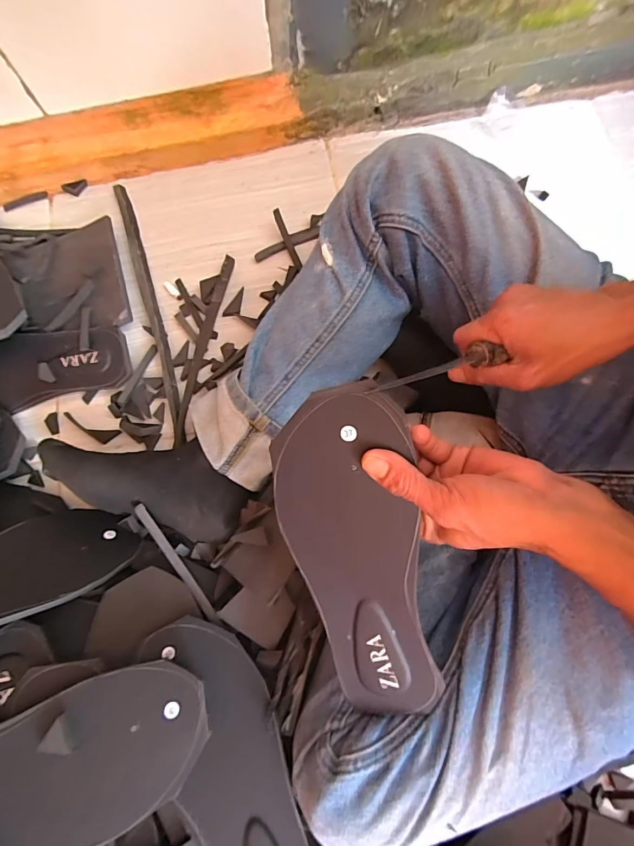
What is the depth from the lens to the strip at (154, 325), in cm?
52.0
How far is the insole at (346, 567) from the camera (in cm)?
29.2
